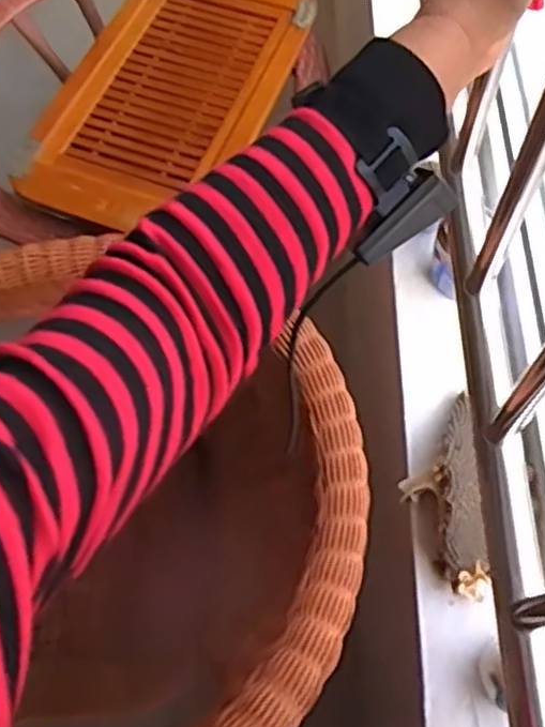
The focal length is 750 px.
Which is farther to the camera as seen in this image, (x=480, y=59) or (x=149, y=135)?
(x=149, y=135)

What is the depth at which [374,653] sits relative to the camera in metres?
1.588

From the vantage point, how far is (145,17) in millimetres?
1132

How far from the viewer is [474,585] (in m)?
0.729

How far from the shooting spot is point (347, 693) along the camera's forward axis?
5.204 feet

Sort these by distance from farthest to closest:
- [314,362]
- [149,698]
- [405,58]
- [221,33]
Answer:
[221,33]
[149,698]
[314,362]
[405,58]

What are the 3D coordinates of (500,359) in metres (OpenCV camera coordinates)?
(0.203, -0.007, 0.676)

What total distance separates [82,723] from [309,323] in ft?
1.826

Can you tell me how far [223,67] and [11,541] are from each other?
3.095 feet

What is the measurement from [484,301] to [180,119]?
606 mm

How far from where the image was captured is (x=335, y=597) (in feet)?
2.349

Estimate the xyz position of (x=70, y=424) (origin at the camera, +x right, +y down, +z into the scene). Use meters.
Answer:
(-0.081, 0.022, 0.316)

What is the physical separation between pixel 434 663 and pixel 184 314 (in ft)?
1.648

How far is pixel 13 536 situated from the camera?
0.277m

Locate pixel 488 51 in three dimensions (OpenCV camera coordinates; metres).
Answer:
(0.130, -0.187, 0.423)

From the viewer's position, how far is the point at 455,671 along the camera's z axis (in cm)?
72.5

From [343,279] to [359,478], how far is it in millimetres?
771

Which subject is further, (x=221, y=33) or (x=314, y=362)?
(x=221, y=33)

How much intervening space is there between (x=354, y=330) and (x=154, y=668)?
72.2 cm

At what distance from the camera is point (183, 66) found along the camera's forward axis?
110.4 centimetres

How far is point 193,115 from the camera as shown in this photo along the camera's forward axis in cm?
107.4

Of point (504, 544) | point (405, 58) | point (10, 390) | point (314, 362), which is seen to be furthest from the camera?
point (314, 362)

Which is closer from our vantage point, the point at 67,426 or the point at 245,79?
the point at 67,426
